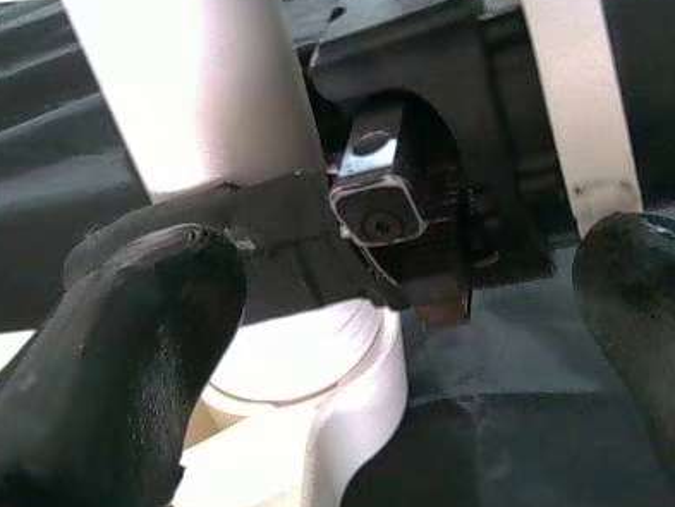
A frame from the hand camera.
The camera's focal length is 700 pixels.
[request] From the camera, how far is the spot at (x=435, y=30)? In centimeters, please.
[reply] About 9.9 cm from the camera.
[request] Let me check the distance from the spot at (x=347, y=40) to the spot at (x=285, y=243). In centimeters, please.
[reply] The distance is about 3.4 cm.
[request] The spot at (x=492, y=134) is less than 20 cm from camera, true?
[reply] Yes
